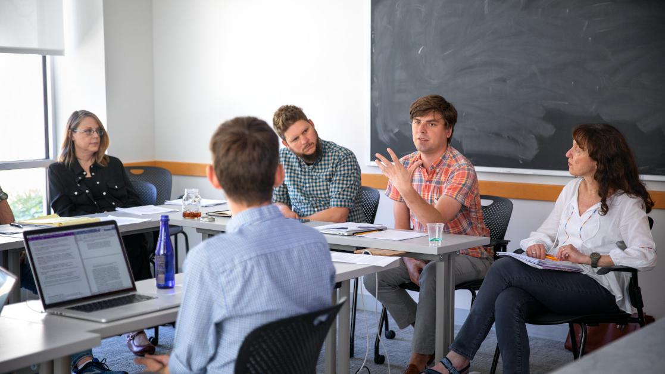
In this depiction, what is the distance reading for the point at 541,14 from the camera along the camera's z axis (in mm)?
4164

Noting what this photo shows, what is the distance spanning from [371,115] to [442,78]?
22.8 inches

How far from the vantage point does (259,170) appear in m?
1.81

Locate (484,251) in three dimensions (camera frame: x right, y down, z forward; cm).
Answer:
(78, 33, 373)

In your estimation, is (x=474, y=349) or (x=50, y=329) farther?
(x=474, y=349)

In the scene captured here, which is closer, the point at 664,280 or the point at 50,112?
the point at 664,280

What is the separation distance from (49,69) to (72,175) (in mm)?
1519

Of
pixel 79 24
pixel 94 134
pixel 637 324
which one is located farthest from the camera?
pixel 79 24

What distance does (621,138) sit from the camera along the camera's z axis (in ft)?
10.8

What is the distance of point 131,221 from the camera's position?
380cm

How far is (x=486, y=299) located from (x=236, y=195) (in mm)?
1690

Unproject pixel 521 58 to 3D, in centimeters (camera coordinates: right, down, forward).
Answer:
(110, -75, 425)

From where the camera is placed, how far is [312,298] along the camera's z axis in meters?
1.84

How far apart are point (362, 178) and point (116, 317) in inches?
122

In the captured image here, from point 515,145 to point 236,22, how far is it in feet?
7.90

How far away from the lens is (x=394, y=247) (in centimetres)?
317

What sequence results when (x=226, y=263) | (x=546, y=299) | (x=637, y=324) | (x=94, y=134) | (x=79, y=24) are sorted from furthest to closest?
(x=79, y=24) → (x=94, y=134) → (x=637, y=324) → (x=546, y=299) → (x=226, y=263)

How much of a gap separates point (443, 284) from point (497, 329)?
30 cm

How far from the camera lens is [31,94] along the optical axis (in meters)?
5.41

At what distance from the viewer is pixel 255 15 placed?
214 inches

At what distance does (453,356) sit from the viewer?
126 inches

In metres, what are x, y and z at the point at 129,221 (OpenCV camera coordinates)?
(-1.06, 0.18, 3.79)
